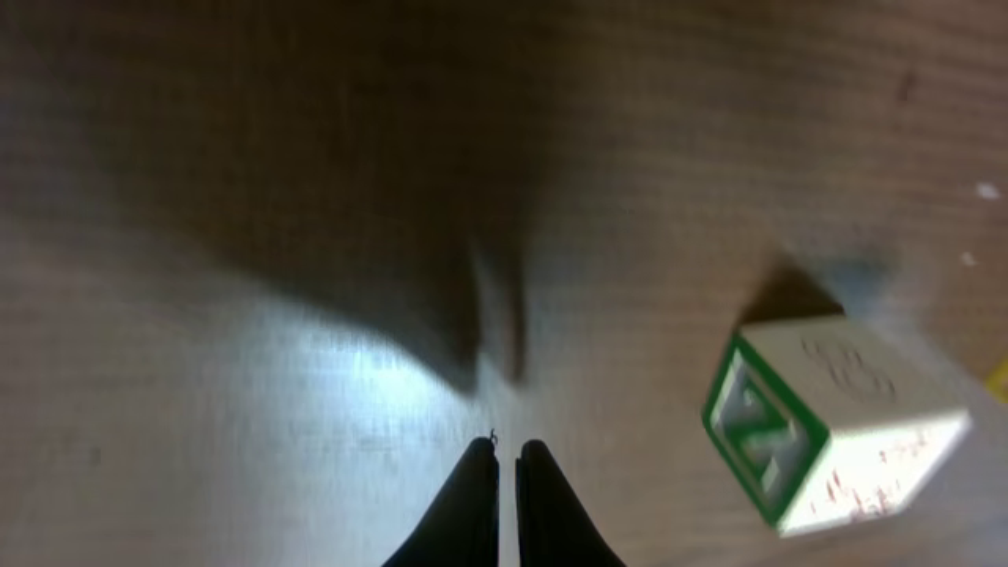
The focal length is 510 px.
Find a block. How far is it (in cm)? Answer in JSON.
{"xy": [835, 426], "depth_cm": 8.7}
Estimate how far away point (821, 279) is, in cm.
10.7
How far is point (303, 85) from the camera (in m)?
0.065
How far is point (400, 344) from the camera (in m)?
0.092
